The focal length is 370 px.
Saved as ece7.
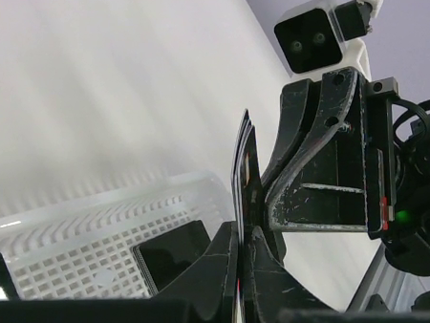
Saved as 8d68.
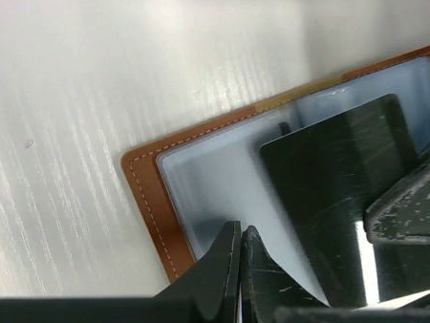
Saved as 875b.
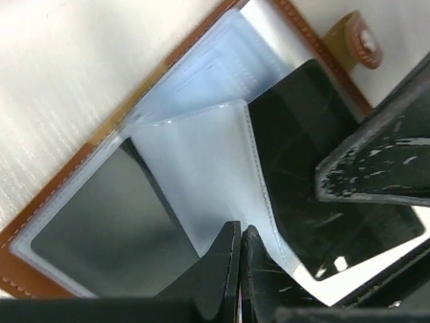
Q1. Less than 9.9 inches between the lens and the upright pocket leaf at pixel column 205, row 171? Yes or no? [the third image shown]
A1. Yes

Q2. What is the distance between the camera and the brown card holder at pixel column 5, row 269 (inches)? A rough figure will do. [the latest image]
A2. It's roughly 6 inches from the lens.

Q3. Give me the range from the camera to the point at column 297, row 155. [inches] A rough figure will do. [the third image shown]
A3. 6 inches from the camera.

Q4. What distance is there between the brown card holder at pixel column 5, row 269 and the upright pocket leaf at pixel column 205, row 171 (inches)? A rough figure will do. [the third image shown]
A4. It's about 3 inches.

